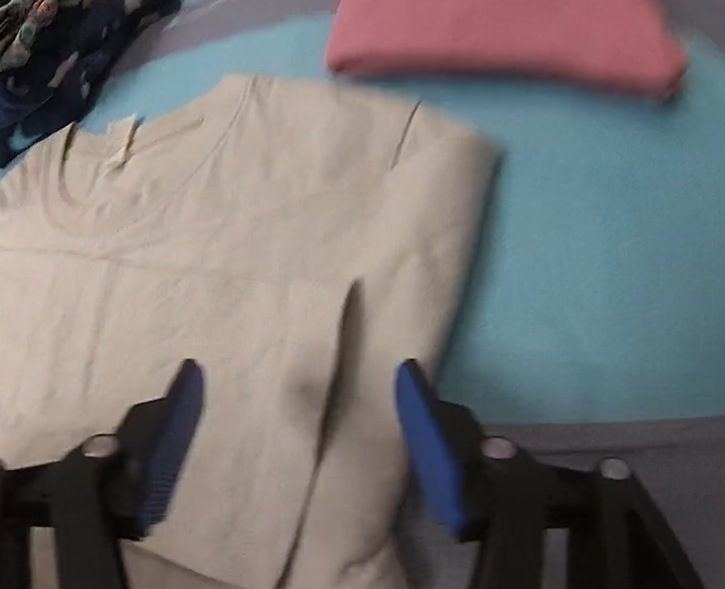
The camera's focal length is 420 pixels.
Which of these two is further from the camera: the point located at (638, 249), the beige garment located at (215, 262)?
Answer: beige garment
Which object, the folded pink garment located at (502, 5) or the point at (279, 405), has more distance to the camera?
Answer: folded pink garment located at (502, 5)
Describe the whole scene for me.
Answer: A beige long-sleeved top lies partly folded on a teal surface with grey fabric around it. A folded pink cloth sits at the top and a dark patterned fabric is in the top left corner. Two gripper fingers with blue pads reach in from the bottom.
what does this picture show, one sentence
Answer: A gripper is positioned over a beige top laid on a teal surface, with other fabric items nearby.
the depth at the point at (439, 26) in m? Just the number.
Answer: 0.184
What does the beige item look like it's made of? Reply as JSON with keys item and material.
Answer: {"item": "beige top", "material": "fabric"}
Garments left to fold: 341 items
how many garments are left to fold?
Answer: There are 341 items left to fold.
